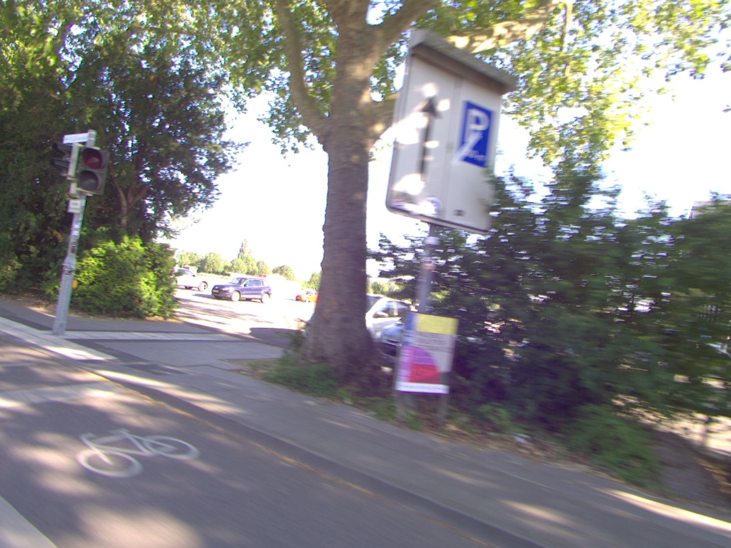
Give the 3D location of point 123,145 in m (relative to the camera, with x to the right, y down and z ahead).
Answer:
(-6.76, -3.46, 13.14)

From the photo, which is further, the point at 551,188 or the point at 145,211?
the point at 145,211

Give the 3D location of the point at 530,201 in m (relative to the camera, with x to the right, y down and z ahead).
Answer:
(2.27, -0.96, 6.10)

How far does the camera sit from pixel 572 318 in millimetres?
4662

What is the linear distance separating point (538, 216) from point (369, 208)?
2681mm

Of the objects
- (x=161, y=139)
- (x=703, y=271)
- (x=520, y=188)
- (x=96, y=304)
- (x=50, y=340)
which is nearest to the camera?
(x=703, y=271)

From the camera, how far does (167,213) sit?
1332 centimetres

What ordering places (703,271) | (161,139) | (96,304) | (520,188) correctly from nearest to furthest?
(703,271) → (520,188) → (161,139) → (96,304)

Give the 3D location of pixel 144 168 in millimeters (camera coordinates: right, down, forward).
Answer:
(-5522, -2549, 11704)

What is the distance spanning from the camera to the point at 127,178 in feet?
37.4

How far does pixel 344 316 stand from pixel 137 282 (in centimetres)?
801

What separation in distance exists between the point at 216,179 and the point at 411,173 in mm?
8332

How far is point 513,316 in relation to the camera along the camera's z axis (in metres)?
5.26

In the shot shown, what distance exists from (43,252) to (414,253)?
10.9 metres

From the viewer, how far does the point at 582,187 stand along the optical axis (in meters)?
4.75

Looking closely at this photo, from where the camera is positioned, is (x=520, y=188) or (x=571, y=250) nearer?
(x=571, y=250)

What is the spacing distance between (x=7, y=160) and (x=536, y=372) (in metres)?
13.5

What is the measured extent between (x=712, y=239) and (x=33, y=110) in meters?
12.7

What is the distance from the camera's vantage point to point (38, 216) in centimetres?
1285

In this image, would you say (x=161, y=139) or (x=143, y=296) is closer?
(x=161, y=139)

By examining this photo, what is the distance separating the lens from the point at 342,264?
21.6 feet

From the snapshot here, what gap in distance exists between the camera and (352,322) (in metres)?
6.53

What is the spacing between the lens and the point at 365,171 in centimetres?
686
